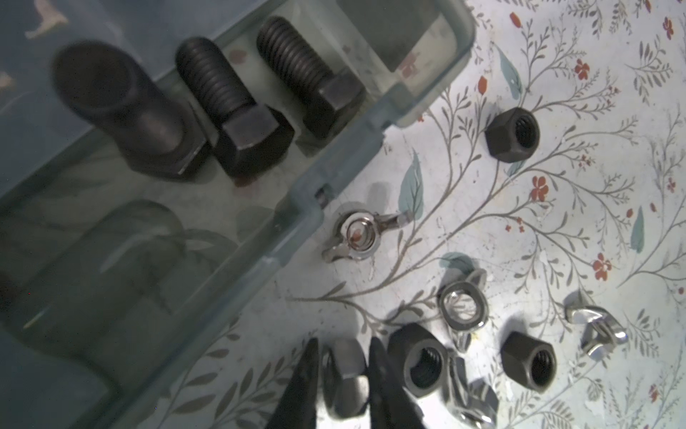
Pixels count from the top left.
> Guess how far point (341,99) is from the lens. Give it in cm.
8.0 cm
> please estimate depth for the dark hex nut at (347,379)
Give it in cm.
8.4 cm
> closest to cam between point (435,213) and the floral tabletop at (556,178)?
Point (435,213)
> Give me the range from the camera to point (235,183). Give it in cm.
9.1 cm
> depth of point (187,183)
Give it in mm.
86 mm
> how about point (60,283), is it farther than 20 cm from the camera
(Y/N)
N
